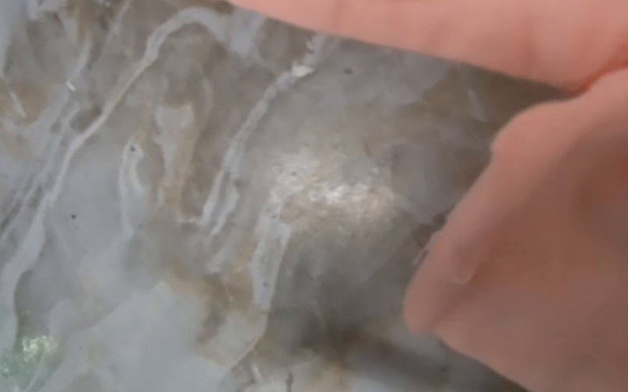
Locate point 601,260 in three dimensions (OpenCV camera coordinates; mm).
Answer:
(48, 10, 81)

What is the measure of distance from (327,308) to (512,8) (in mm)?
69

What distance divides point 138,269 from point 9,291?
5.1 cm

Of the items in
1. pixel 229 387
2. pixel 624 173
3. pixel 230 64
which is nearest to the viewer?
pixel 624 173

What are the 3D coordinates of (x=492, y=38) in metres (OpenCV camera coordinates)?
(0.029, -0.024, 0.080)

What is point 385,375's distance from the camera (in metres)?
0.113

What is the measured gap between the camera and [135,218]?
0.448 feet

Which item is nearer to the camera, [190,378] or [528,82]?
[528,82]

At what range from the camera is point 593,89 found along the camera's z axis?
71mm

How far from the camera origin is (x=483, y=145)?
0.087 meters

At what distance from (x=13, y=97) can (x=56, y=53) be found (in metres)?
0.020

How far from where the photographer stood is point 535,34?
3.01 inches

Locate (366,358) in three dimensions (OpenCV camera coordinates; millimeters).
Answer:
(12, 32, 114)

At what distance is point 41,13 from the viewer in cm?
13.1

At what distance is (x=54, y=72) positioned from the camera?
135 mm

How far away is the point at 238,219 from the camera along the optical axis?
0.120 metres

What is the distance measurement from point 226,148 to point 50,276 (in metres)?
0.072

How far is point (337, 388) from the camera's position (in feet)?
0.397

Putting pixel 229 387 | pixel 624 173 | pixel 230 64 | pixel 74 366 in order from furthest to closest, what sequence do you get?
pixel 74 366, pixel 229 387, pixel 230 64, pixel 624 173

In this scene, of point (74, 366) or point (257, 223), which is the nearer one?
point (257, 223)
